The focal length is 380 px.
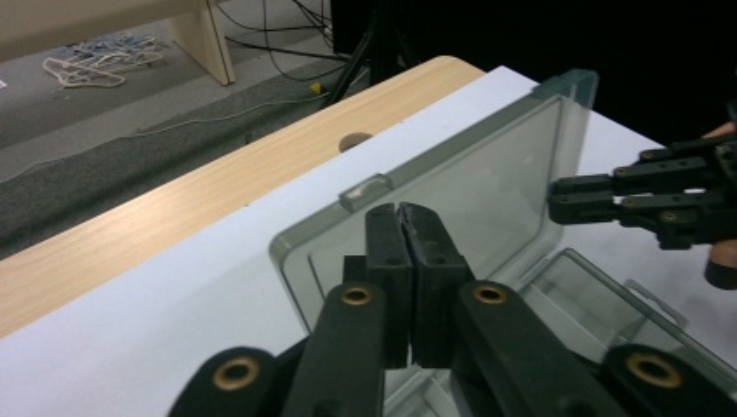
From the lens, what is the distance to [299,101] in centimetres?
150.2

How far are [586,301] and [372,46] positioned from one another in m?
1.231

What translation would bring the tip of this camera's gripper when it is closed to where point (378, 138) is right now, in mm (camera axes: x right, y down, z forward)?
(1, -85, 301)

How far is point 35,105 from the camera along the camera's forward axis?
140.5 centimetres

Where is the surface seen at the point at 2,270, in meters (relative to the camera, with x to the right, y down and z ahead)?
(-0.308, 0.052, 0.315)

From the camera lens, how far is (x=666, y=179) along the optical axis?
9.61 inches

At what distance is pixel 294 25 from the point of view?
1.891 m

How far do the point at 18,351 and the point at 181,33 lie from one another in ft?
5.462

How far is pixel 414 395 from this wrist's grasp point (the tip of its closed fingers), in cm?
14.4

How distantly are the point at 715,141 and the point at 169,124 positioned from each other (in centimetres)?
150.7

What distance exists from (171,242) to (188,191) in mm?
61

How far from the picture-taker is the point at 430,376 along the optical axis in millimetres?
217

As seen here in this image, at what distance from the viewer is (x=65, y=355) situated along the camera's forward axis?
25.4 cm

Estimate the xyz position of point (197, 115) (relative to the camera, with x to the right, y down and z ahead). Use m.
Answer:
(-0.643, -0.350, 1.413)

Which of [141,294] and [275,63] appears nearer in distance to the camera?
[141,294]

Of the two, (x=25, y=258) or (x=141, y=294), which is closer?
(x=141, y=294)

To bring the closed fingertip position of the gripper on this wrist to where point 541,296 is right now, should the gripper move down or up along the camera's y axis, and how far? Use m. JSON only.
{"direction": "down", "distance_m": 0.053}

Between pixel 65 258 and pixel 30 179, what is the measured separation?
3.874 feet

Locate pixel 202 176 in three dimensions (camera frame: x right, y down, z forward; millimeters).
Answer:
(-174, -34, 395)

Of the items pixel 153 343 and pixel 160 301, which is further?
pixel 160 301

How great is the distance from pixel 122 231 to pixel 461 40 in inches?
38.84

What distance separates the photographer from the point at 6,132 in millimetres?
1303

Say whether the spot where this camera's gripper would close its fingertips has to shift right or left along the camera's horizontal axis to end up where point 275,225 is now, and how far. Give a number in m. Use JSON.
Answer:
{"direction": "left", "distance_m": 0.092}

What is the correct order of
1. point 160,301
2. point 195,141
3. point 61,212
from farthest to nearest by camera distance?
point 195,141 > point 61,212 > point 160,301

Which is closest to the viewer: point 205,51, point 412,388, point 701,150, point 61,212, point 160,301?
point 412,388

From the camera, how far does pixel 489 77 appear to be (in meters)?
0.502

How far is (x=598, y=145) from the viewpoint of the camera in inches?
16.58
